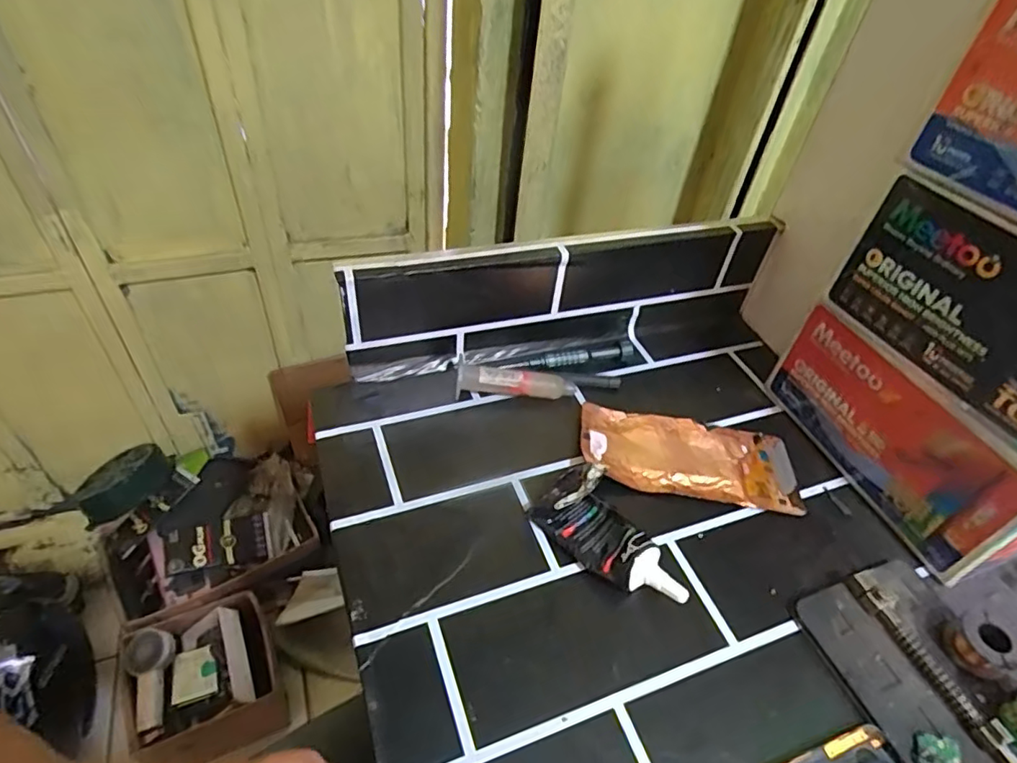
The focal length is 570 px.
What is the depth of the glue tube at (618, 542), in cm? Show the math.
Edges: (557, 478), (682, 604)
Real size ~ 10.4 cm
Size in pixels = sqrt((682 - 557)**2 + (604 - 478)**2) = 177 px
Depth = focal length * real size / size in pixels = 570 * 10.4 / 177 = 33.5 cm
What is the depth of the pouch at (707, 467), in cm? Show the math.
Edges: (579, 442), (794, 475)
Real size ~ 15.0 cm
Size in pixels = sqrt((794 - 579)**2 + (475 - 442)**2) = 218 px
Depth = focal length * real size / size in pixels = 570 * 15.0 / 218 = 39.2 cm
